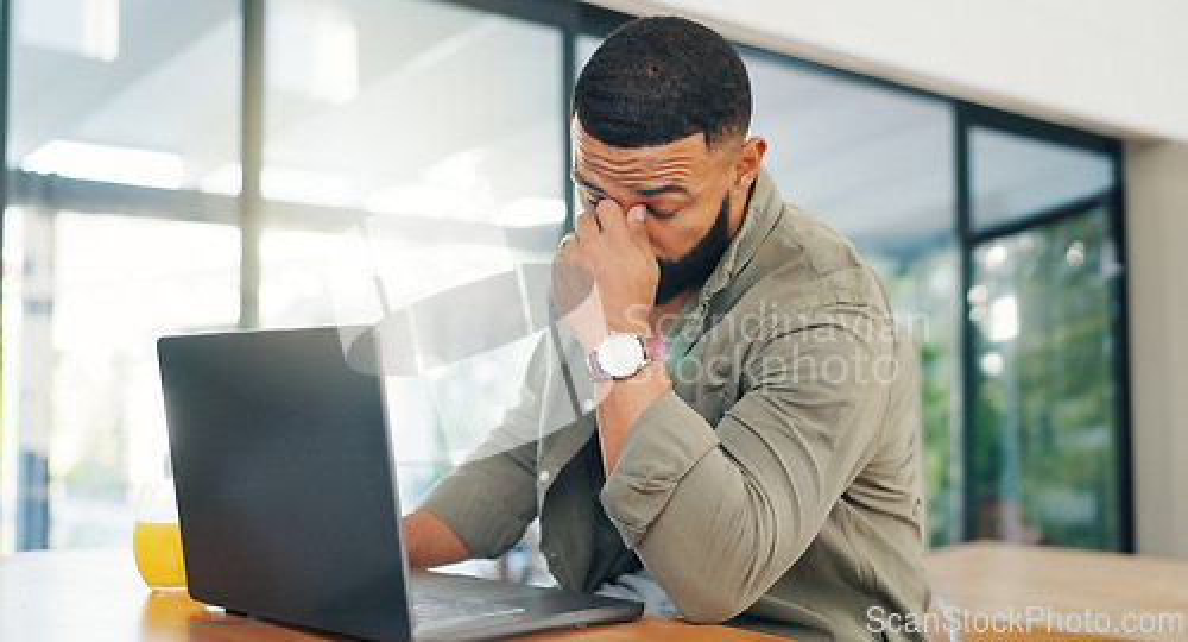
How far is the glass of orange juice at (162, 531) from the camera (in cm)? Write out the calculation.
Edge pixels: (164, 456), (182, 589)
True span ≈ 12.8 cm
Span in the image = √((182 − 164)² + (589 − 456)²) = 134 px
Focal length ≈ 1060 px
Depth = focal length × true span / span in the image = 1060 × 12.8 / 134 = 101.3 cm
